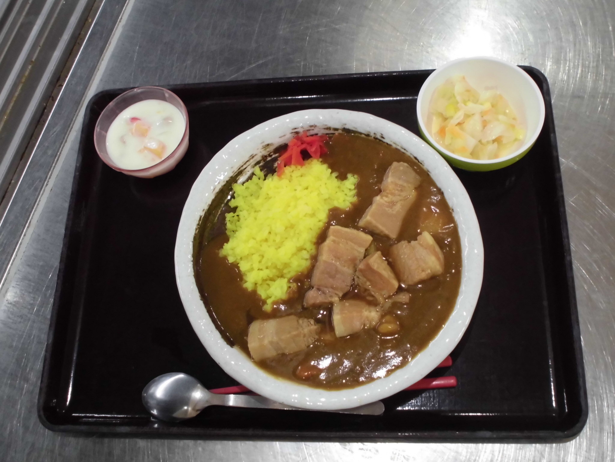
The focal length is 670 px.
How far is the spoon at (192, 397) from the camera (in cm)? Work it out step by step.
Edge pixels: (143, 401), (381, 401)
Actual span parallel to the image plane ≈ 18.4 cm
Span in pixels = 381 - 143 = 238 px
Depth = focal length * actual span / span in pixels = 670 * 18.4 / 238 = 51.8 cm
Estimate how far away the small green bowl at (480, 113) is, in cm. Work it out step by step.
Edge pixels: (416, 112), (544, 112)
Actual span parallel to the image plane ≈ 10.8 cm
Span in pixels = 544 - 416 = 128 px
Depth = focal length * actual span / span in pixels = 670 * 10.8 / 128 = 56.5 cm
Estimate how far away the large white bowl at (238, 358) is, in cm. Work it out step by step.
Edge pixels: (174, 258), (484, 258)
Actual span parallel to the image plane ≈ 24.7 cm
Span in pixels = 484 - 174 = 310 px
Depth = focal length * actual span / span in pixels = 670 * 24.7 / 310 = 53.4 cm
